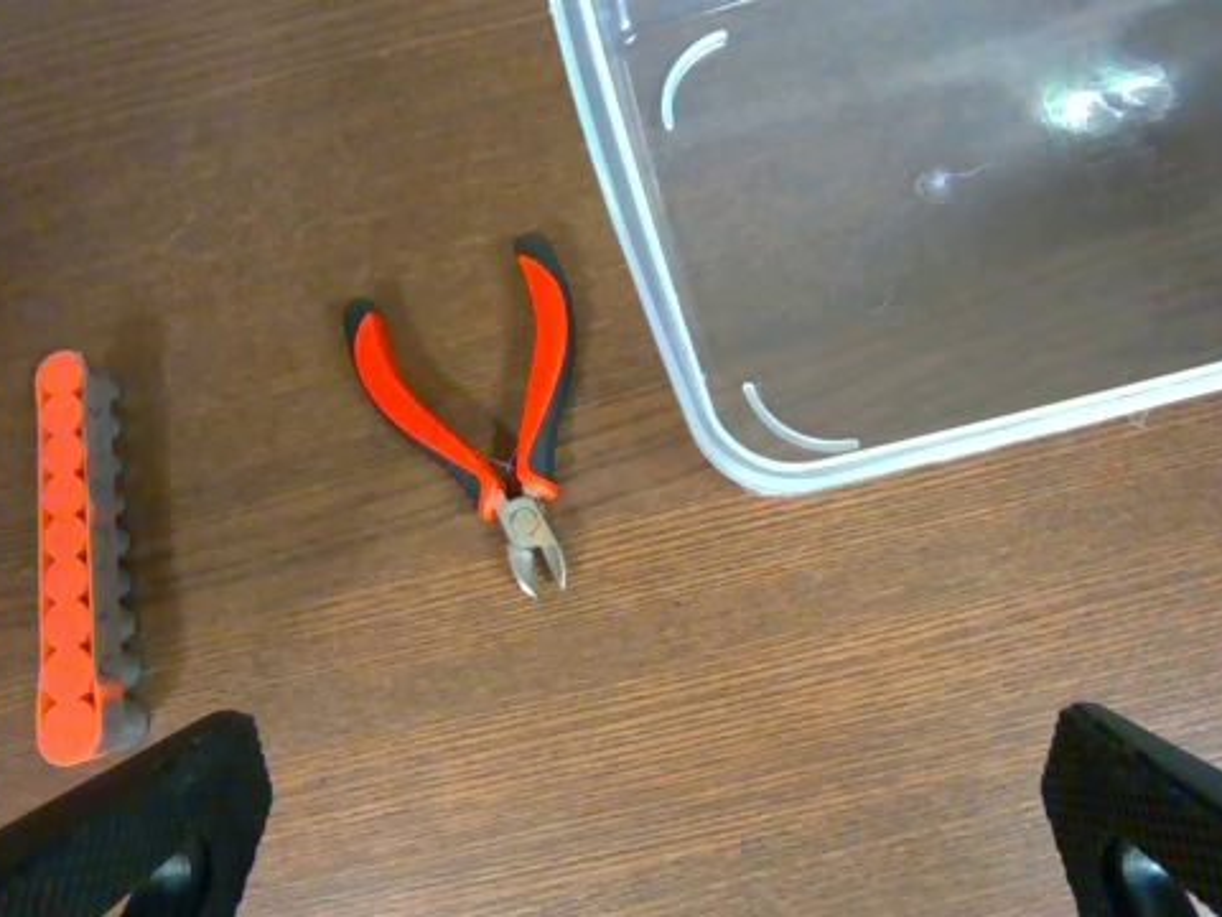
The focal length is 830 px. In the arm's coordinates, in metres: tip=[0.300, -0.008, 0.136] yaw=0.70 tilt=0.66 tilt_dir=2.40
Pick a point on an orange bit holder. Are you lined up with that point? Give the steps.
Orange bit holder: at (75, 561)
Going straight down, the gripper lands at: (708, 680)
Gap right in the image: about -0.182 m
Gap up in the image: about 0.031 m
Image right, in the arm's axes = (cos(yaw), sin(yaw)) = (cos(0.70), sin(0.70)) = (0.765, 0.644)
Image up, in the arm's axes = (-sin(yaw), cos(yaw)) = (-0.644, 0.765)
Move = gap right * image right + gap up * image up = -0.182 * (0.765, 0.644) + 0.031 * (-0.644, 0.765) = (-0.159, -0.093) m
Goal = tip + move = (0.300, -0.008) + (-0.159, -0.093) = (0.141, -0.101) m
Distance to move = sqrt((-0.159)^2 + (-0.093)^2) = 0.184 m
Lined up (within 0.02 m)? 0.184 >= 0.02, so no
